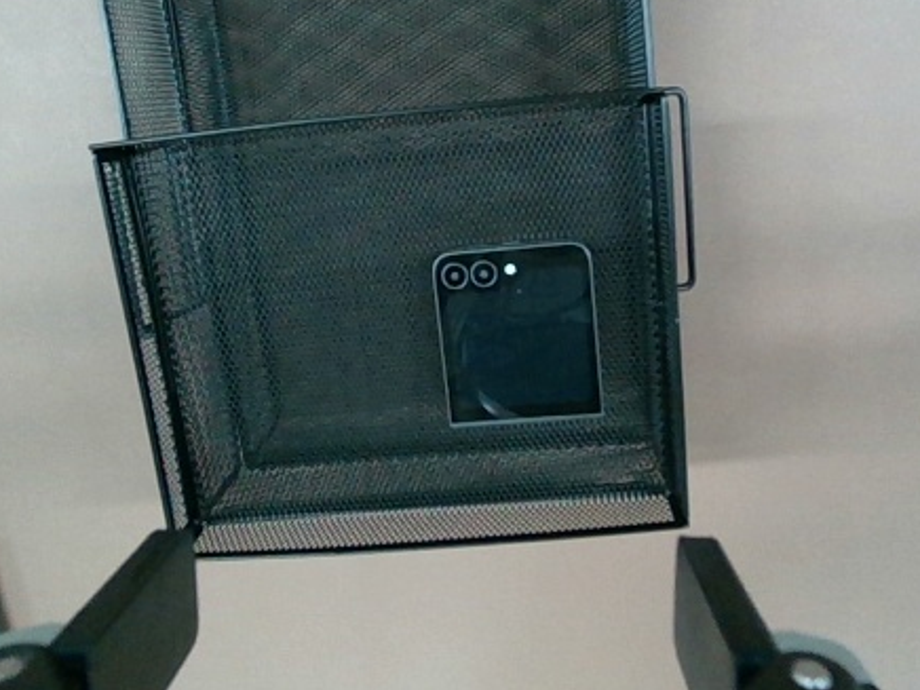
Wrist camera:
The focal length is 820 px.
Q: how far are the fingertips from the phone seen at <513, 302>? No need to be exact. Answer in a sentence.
The phone seen at <513, 302> sits 8 in from the gripper's fingertips.
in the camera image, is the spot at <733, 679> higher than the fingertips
No.
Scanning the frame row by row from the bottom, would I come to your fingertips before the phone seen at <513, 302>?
Yes.
